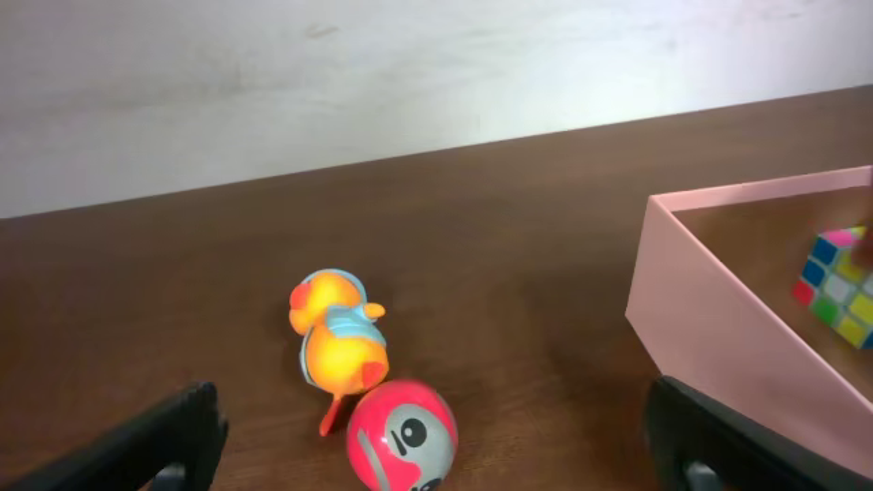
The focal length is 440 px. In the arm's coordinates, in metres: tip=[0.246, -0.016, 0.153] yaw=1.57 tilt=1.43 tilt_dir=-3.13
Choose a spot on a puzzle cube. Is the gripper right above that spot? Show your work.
Puzzle cube: pixel (835, 285)
Where the gripper would land: below the image
Offset right in the image ≈ 0.249 m
Offset up in the image ≈ 0.162 m
Image right, in the arm's axes = (cos(yaw), sin(yaw)) = (cos(1.57), sin(1.57)) = (0.001, 1.000)
Image up, in the arm's axes = (-sin(yaw), cos(yaw)) = (-1.000, 0.001)
Move = offset right · image right + offset up · image up = 0.249 · (0.001, 1.000) + 0.162 · (-1.000, 0.001) = (-0.162, 0.249) m
Target = tip + move = (0.246, -0.016) + (-0.162, 0.249) = (0.084, 0.233) m
Distance to move = √((-0.162)² + 0.249²) = 0.297 m
Lined up (within 0.02 m)? 0.297 ≥ 0.02, so no
